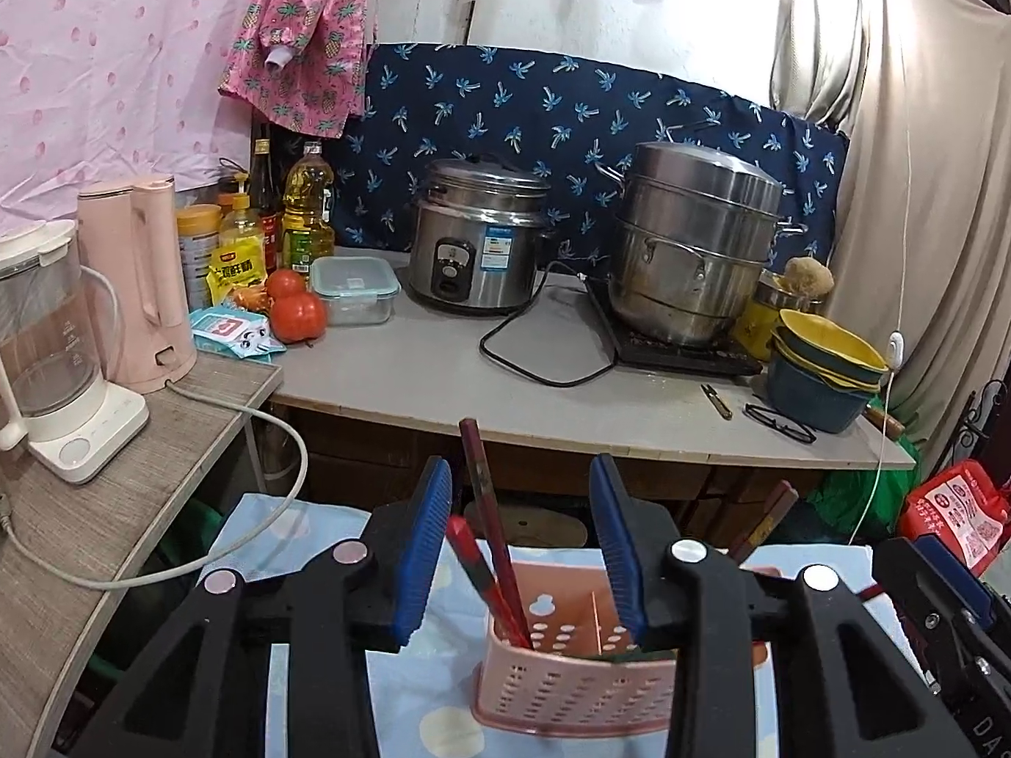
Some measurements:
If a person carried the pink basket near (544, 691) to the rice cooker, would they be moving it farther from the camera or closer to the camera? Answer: farther
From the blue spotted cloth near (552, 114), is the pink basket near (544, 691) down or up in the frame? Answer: down
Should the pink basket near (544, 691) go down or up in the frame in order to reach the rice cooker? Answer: up
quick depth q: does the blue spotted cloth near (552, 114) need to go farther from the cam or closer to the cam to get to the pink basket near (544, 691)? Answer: closer
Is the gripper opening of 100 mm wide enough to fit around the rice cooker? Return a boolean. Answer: false
